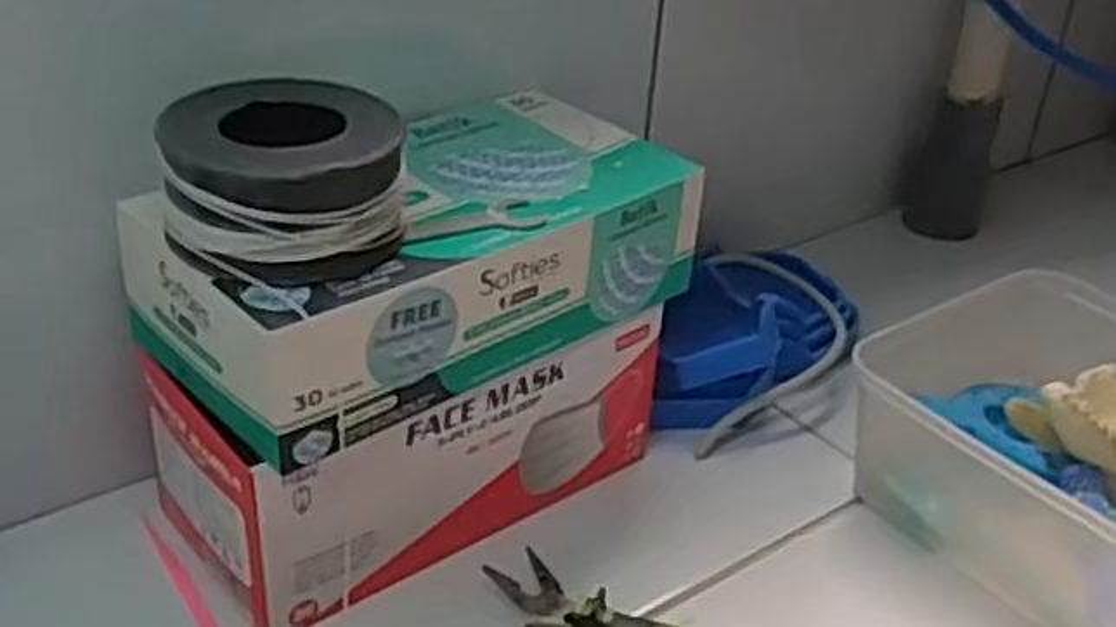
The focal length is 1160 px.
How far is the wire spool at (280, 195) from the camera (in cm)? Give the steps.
Opposite edges: (163, 195), (403, 195)
Actual size ≈ 8.6 cm
Size in pixels = 403 - 163 = 240 px
Distance from the camera = focal length × actual size / size in pixels = 1160 × 8.6 / 240 = 41.6 cm
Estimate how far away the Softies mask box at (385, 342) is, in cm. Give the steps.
Opposite edges: (133, 331), (705, 177)
Actual size ≈ 24.4 cm
Size in pixels = √((705 - 133)² + (331 - 177)²) = 592 px
Distance from the camera = focal length × actual size / size in pixels = 1160 × 24.4 / 592 = 47.8 cm
